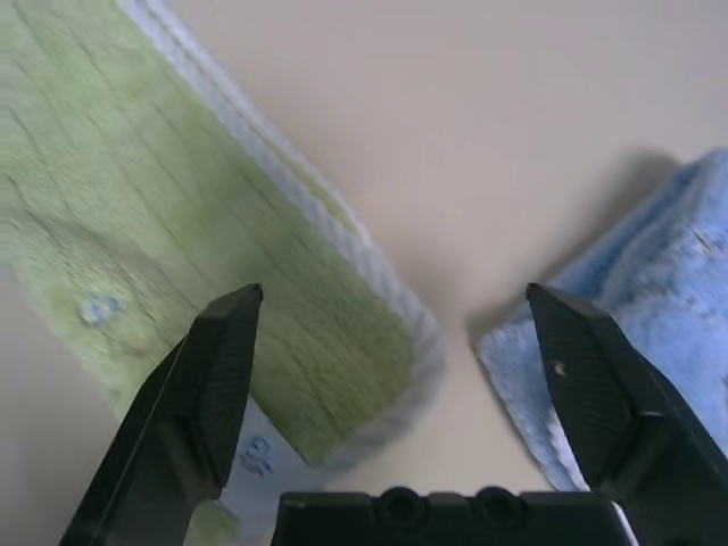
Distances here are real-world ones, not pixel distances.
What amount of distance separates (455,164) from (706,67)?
17.3 centimetres

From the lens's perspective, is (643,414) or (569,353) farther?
(569,353)

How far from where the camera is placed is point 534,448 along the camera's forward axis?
168mm

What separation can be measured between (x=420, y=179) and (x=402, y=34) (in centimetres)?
8.0

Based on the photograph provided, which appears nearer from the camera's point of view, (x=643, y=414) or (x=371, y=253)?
(x=643, y=414)

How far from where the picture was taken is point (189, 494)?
0.084 m

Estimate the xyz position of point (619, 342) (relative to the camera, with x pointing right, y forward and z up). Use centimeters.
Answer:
(5.2, 8.9, -1.4)

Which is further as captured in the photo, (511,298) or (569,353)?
(511,298)

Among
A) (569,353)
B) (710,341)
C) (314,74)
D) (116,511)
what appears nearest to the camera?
(116,511)

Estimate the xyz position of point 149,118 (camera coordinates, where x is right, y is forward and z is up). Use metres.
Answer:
(-0.087, 0.186, 0.064)

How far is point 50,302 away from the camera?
0.556ft

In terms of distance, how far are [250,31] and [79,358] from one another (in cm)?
16.1

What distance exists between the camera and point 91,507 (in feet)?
0.204

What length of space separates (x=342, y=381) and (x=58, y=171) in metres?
0.141

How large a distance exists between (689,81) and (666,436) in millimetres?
252

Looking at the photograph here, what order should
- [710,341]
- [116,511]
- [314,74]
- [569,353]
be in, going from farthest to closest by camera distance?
[314,74], [710,341], [569,353], [116,511]

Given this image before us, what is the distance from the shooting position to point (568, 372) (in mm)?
100

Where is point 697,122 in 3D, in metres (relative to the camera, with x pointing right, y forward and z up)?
(0.182, 0.237, 0.080)

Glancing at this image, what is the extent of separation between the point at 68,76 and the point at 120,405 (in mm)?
139

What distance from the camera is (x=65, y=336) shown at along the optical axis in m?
0.170

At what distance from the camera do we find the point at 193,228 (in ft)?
0.578

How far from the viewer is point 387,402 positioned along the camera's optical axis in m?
0.162

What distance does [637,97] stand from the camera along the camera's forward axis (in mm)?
234
